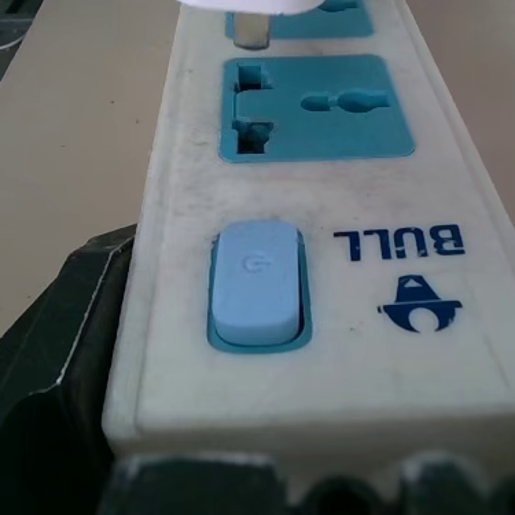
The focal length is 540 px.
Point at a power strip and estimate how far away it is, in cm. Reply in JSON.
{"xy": [338, 312], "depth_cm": 6.8}
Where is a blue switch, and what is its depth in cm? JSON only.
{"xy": [256, 278], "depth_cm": 6.7}
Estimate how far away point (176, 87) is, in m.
0.10
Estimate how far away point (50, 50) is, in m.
0.18
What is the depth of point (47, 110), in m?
0.16
